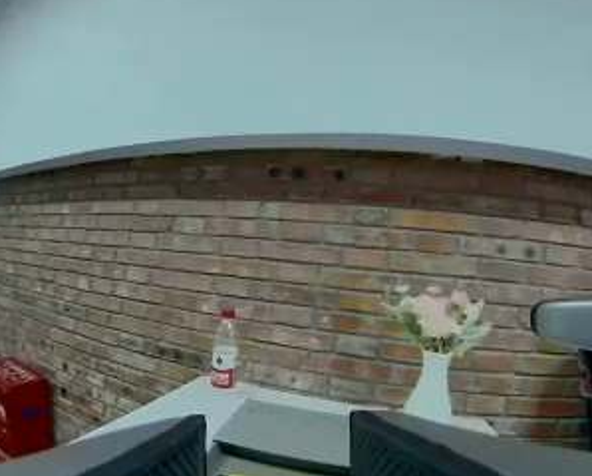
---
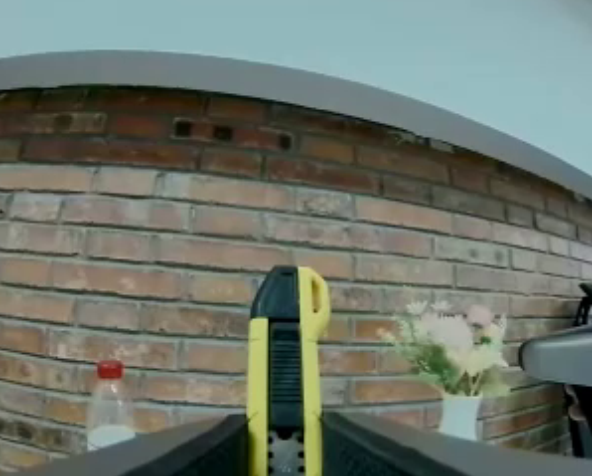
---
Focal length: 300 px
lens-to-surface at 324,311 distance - 12 centimetres
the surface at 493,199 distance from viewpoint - 67 centimetres
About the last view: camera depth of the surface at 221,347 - 46 centimetres
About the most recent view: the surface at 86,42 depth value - 37 centimetres
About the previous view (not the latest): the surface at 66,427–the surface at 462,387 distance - 144 centimetres
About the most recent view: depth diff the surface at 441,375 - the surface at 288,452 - 26 centimetres
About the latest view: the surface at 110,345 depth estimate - 42 centimetres
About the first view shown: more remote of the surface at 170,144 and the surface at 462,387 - The surface at 170,144
